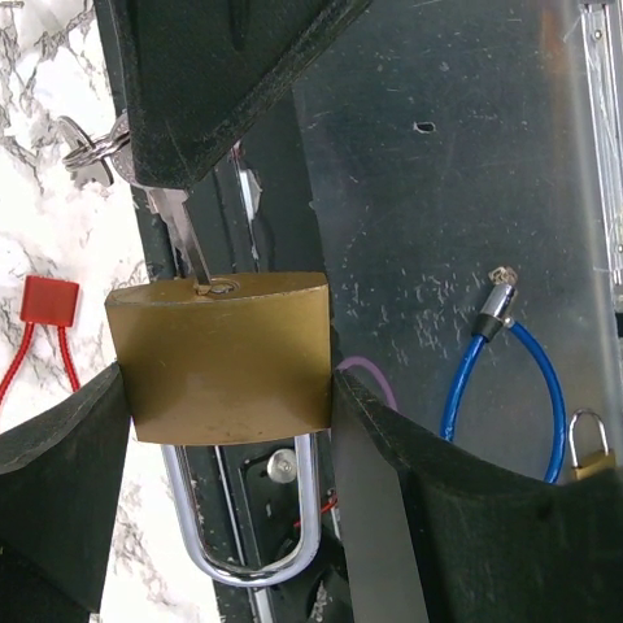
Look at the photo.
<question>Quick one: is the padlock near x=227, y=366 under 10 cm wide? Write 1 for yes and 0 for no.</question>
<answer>1</answer>
